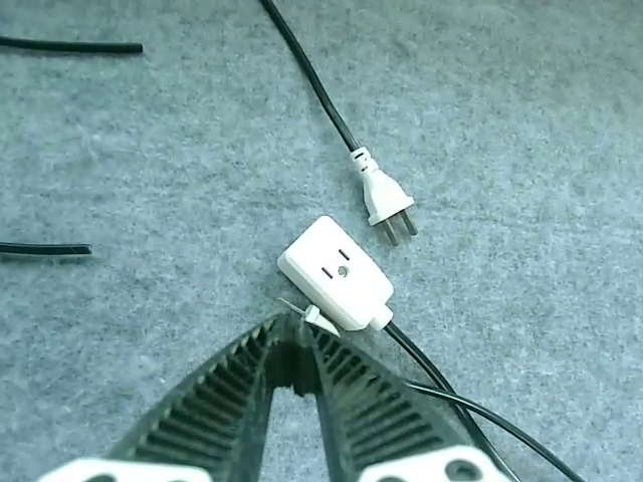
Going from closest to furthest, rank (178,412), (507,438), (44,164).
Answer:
(178,412)
(44,164)
(507,438)

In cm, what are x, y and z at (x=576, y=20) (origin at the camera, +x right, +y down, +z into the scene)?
(18.0, -16.4, 33.6)

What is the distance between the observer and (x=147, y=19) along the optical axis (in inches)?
9.30

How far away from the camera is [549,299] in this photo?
253 millimetres

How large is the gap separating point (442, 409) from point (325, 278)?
0.088m

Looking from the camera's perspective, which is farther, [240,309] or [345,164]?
[345,164]

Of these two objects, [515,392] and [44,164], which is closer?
[44,164]

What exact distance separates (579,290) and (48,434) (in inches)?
10.56

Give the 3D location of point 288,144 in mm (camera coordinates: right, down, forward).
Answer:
(-23, -51, 237)

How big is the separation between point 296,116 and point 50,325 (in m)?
0.150

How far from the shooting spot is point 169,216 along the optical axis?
0.208 metres

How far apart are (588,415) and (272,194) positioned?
20.0cm

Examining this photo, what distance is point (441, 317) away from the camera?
0.761ft

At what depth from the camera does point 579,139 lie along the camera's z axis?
0.299 metres

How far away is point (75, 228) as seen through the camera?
0.195m

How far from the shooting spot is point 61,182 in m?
0.200

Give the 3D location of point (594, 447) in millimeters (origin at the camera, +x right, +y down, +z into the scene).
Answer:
(134, 106, 233)

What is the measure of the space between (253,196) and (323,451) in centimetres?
12.1

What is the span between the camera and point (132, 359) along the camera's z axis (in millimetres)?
186

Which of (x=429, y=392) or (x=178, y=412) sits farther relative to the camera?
(x=429, y=392)

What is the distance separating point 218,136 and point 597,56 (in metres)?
0.282

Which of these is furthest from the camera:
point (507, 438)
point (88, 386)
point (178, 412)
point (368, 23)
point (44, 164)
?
point (368, 23)

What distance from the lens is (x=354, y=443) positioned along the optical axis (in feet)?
0.271
